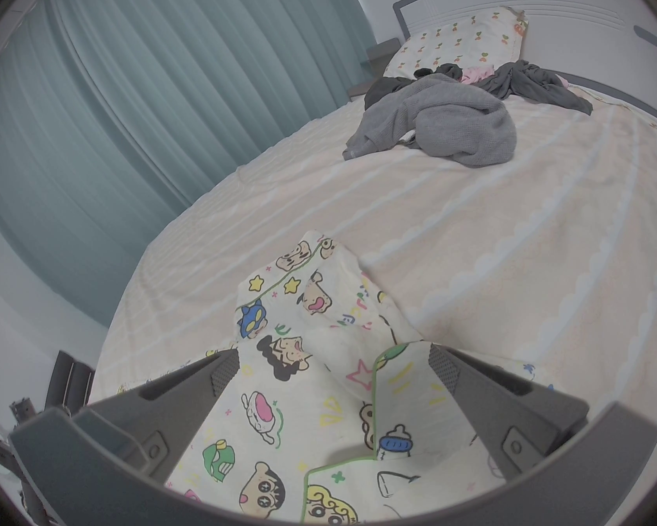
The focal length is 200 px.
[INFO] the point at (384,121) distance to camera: 322 mm
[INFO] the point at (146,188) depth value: 960 mm
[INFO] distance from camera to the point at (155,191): 995 mm
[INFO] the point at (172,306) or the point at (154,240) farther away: The point at (154,240)
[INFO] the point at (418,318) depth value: 154 mm
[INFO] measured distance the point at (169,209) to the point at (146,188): 203 mm
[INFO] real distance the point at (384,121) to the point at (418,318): 355 mm
